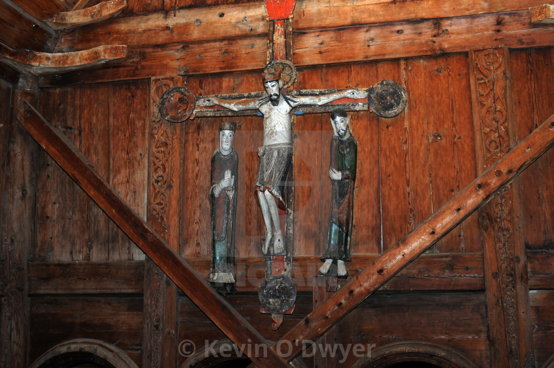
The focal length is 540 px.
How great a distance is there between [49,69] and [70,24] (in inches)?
19.0

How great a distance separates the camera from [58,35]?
203 inches

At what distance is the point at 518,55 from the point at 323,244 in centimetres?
218

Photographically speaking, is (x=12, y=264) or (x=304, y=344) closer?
(x=304, y=344)

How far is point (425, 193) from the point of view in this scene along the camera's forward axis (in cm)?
427

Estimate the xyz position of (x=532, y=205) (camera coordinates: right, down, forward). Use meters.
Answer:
(1.96, 0.16, 4.12)

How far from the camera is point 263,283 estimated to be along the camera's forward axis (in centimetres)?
416

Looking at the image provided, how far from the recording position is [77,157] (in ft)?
15.3

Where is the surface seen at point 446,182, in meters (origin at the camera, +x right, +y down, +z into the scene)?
(1.33, -0.01, 4.25)

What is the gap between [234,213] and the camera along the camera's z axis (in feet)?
14.5

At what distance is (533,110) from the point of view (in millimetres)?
4227

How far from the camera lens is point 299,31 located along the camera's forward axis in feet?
15.3

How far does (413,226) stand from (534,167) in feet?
3.36

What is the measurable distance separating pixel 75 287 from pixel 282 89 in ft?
8.13

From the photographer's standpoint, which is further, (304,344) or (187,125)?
(187,125)

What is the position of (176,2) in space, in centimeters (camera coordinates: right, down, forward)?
(-93, -167, 496)

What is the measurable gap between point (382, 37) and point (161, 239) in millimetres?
2467

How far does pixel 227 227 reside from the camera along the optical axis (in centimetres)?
433

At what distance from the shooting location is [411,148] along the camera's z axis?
434 cm

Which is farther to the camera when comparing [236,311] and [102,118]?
[102,118]

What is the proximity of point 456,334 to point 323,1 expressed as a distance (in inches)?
115
